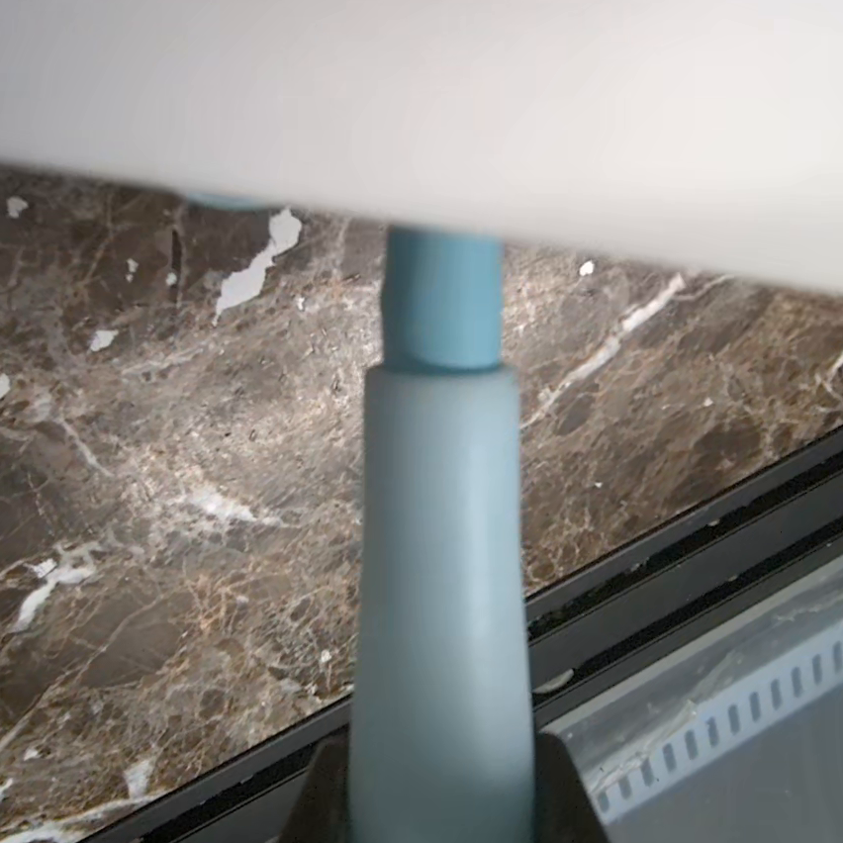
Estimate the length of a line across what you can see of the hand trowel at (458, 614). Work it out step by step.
Physical span ≈ 1.8 cm
Edge pixels: (359, 614), (524, 615)
Span in pixels = √((524 − 359)² + (615 − 614)²) = 165 px
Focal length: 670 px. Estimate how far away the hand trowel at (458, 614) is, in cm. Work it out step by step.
Distance from the camera = focal length × physical span / span in pixels = 670 × 1.8 / 165 = 7.3 cm
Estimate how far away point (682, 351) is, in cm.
22.1
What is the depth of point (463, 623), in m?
0.07
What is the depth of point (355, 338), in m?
0.19
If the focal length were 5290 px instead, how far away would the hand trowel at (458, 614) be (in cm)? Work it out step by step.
Distance from the camera = focal length × physical span / span in pixels = 5290 × 1.8 / 165 = 57.7 cm
